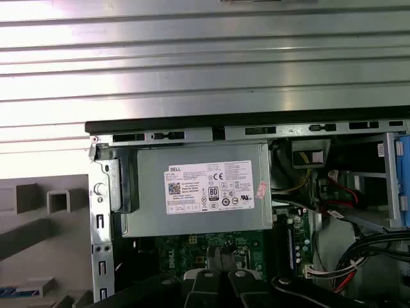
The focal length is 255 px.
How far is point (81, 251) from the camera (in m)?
0.368
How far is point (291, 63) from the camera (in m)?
0.390
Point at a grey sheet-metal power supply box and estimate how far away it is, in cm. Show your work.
Position in the image: (147, 193)
Edge pixels: (139, 192), (270, 185)
Span in the image = sqrt((270 - 139)**2 + (192 - 185)**2) = 131 px
Physical span ~ 11.6 cm
Depth = focal length * physical span / span in the image = 255 * 11.6 / 131 = 22.6 cm
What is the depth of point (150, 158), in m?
0.224
